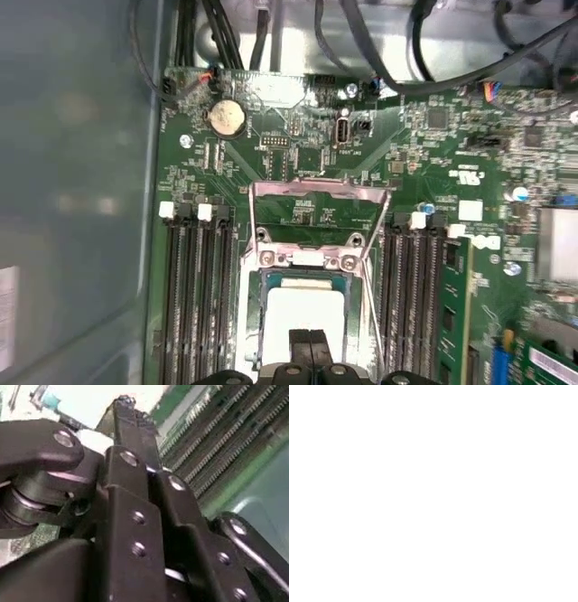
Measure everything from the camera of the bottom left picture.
- Which is nearest the camera out of the point at 78,504 and the point at 7,590? Use a full sentence.
- Of the point at 78,504 and the point at 7,590, the one in front from the camera's view is the point at 7,590.
- Checking: how far is the point at 186,387 from my camera right now (cm)? Use a full sentence.
- The camera is separated from the point at 186,387 by 20.0 cm.
- What distance separates the point at 221,404 from the camera (cm)? Use a full sentence.
- Seen from the camera, the point at 221,404 lies at a depth of 20.5 cm.
- Can you tell how much farther the camera is from the point at 211,387 than from the point at 0,534 (cm)? Use a full sentence.
- The offset in depth of the point at 211,387 relative to the point at 0,534 is 9.6 cm.
